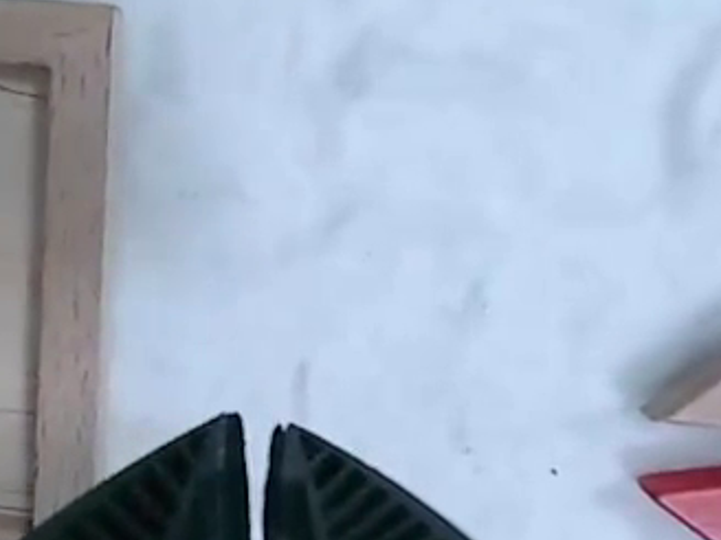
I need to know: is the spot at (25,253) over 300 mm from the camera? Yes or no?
no
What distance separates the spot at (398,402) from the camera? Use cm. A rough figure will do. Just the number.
17
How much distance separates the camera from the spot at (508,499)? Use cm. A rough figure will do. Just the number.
17
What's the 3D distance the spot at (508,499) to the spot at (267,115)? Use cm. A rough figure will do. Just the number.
8
